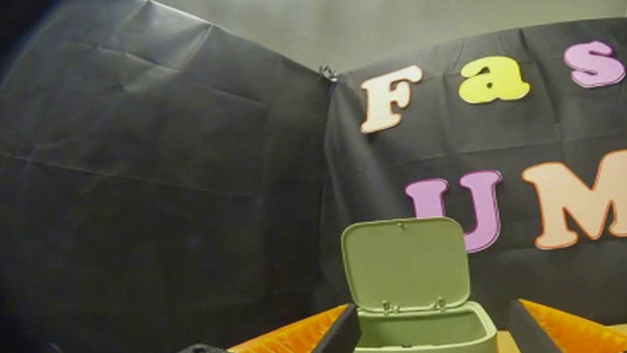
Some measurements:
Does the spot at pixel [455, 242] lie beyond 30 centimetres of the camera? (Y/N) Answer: Y.
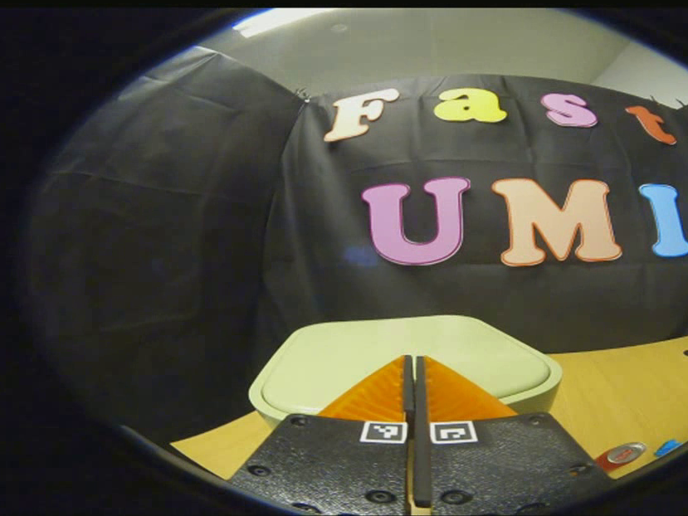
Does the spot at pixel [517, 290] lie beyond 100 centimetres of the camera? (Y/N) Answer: N.
